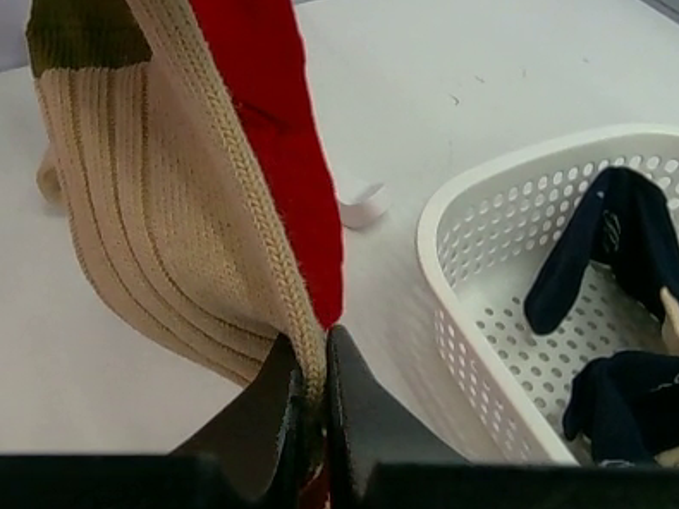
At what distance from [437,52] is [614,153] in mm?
255

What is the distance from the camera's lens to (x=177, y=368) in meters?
0.384

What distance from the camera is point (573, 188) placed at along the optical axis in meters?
0.423

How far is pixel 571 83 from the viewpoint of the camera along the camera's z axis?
608 millimetres

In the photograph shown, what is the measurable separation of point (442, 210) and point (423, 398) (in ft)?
0.351

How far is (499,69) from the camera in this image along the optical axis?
2.021 ft

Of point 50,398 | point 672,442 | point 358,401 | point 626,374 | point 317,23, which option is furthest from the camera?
point 317,23

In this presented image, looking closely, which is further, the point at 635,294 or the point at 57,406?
the point at 635,294

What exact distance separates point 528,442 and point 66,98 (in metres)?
0.225

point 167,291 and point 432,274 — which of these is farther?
point 432,274

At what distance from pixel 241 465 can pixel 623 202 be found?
0.385 meters

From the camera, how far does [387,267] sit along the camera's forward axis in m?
0.446

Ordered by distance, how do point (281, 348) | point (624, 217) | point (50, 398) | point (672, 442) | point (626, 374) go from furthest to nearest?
1. point (624, 217)
2. point (50, 398)
3. point (672, 442)
4. point (626, 374)
5. point (281, 348)

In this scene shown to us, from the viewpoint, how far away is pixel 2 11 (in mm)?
562

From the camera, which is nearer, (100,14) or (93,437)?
(100,14)

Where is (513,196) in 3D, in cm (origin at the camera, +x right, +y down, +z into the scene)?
(10.3, -3.4, 40.4)

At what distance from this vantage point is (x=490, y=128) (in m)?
0.555

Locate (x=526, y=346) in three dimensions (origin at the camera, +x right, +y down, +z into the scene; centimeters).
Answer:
(11.2, 5.5, 40.5)

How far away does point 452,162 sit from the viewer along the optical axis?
52.3cm

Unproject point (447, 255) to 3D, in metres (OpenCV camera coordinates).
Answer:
(0.062, 0.001, 0.389)

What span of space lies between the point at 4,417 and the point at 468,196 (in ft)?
0.919

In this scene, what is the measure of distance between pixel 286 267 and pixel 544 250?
1.161ft

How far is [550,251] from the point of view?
452 millimetres
